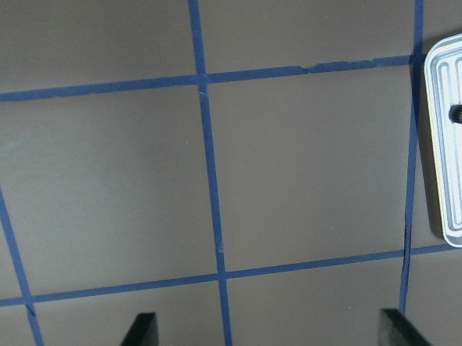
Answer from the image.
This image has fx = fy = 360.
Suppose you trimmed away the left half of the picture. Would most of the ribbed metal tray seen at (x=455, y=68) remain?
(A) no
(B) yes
(B)

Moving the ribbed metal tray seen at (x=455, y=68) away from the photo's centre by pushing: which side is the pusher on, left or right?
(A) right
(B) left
(B)

